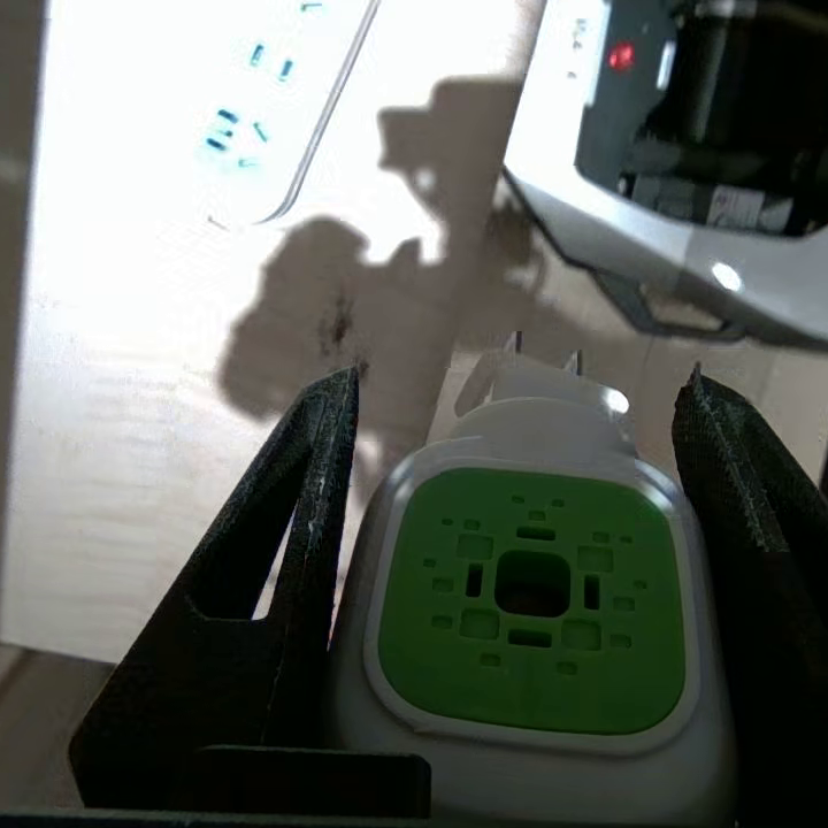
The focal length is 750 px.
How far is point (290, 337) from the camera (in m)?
0.363
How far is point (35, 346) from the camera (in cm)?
36.3
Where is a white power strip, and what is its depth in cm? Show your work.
Pixel: (284, 64)
Edges: (223, 80), (326, 123)
Size in the image = √((326 - 223)² + (123 - 80)²) = 112 px
True size ≈ 4.5 cm
Distance = focal length · true size / size in the image = 750 · 4.5 / 112 = 30.1 cm
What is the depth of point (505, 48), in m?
0.328
